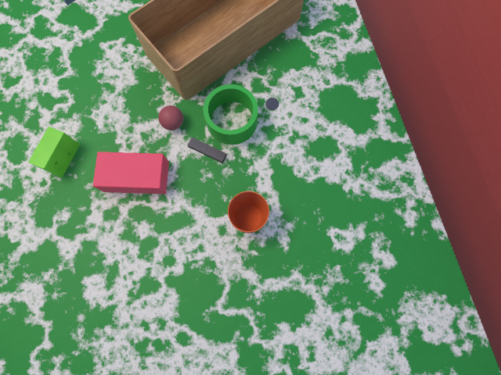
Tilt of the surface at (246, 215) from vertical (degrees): 90 degrees
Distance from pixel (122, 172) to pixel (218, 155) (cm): 16.0 centimetres
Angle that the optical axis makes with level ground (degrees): 77 degrees
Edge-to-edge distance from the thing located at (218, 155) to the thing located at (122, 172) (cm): 4.2 centimetres
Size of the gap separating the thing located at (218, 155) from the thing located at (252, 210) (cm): 8.0 centimetres
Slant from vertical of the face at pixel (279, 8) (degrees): 0 degrees
